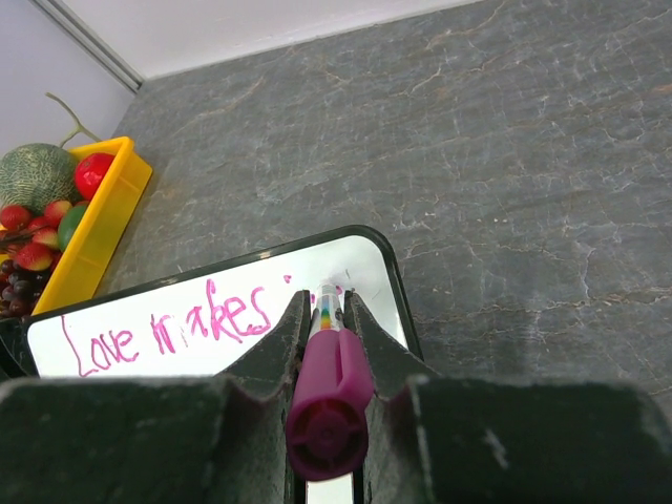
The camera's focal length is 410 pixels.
### In this picture, how far from the camera is the surface at column 312, row 471? In centimetres, please.
7.2 centimetres

### For the surface at column 264, row 148 and the surface at column 334, row 416, which is farther from the camera?
the surface at column 264, row 148

### which of the surface at column 315, row 190 and the surface at column 233, row 310 does the camera see from farther away
the surface at column 315, row 190

### Say the depth of the surface at column 197, row 400. In centimetres, please.
3.4 centimetres

### What's the range from the camera to the surface at column 492, row 104? In centimetres, please.
39.2 centimetres

### Please estimate how far the surface at column 264, row 148 lies from the surface at column 233, row 310. In centimetres, please.
32.5 centimetres

